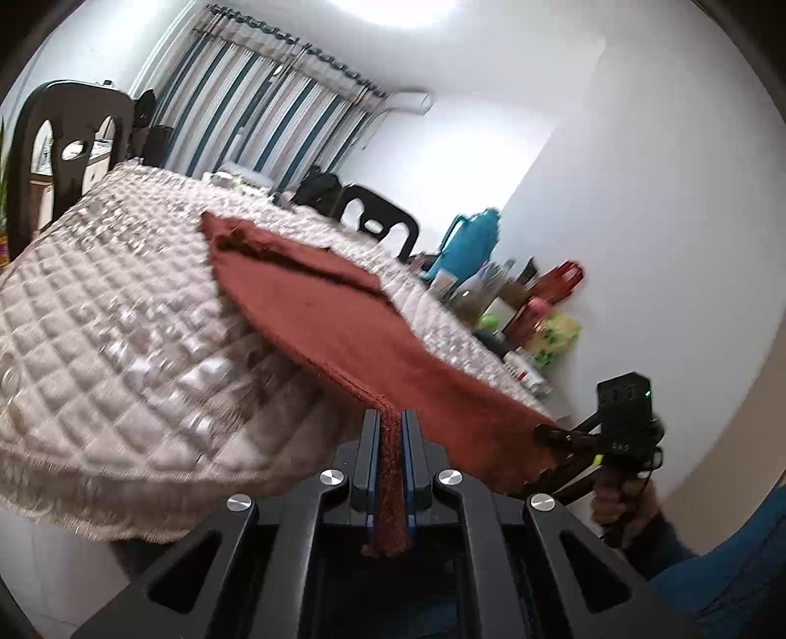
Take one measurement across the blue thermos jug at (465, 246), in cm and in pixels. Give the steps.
Physical span ~ 18.2 cm
Edge pixels: (444, 235), (489, 259)
Span in the image = sqrt((489 - 444)**2 + (259 - 235)**2) = 51 px
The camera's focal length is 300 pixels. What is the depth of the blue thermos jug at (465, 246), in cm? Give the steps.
Distance from the camera = focal length * physical span / span in the image = 300 * 18.2 / 51 = 107.1 cm
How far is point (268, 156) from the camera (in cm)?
355.7
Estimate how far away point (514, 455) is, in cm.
26.1
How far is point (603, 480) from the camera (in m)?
0.255
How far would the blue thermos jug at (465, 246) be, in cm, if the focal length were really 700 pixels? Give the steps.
Distance from the camera = focal length * physical span / span in the image = 700 * 18.2 / 51 = 249.8 cm
